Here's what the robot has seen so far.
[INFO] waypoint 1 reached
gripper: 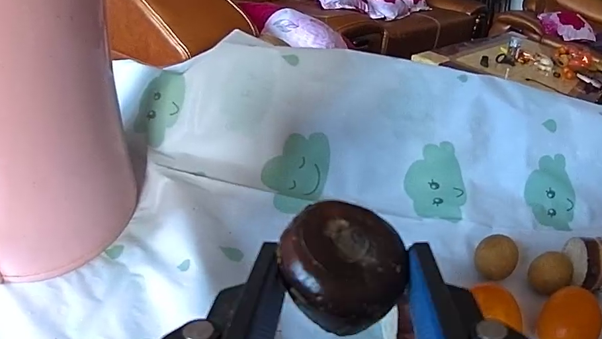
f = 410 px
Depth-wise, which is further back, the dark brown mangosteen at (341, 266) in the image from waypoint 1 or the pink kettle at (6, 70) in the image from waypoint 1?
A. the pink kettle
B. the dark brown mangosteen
A
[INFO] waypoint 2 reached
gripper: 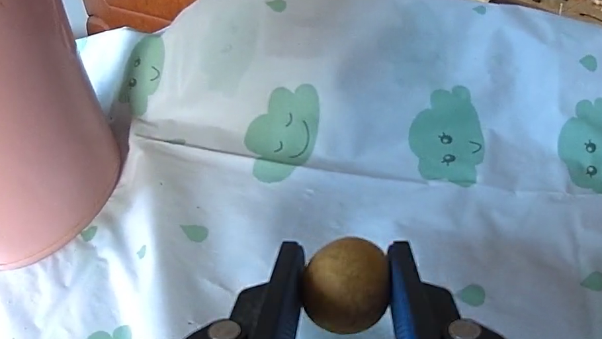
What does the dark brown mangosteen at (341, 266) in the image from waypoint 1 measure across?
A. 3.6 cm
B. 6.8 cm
A
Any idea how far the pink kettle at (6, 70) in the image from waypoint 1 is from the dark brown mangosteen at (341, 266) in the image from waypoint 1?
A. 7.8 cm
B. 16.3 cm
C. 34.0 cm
B
